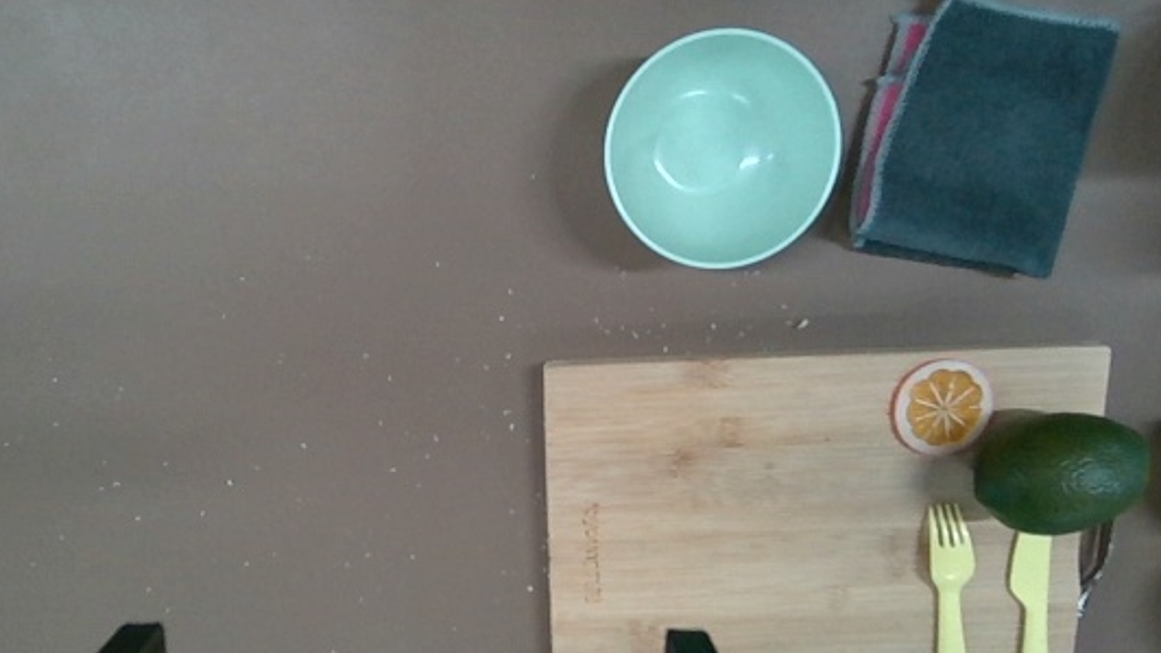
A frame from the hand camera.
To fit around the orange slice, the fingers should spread 0.06 meters.
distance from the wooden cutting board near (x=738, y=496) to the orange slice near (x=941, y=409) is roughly 0.13 meters
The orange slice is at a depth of 0.49 meters.
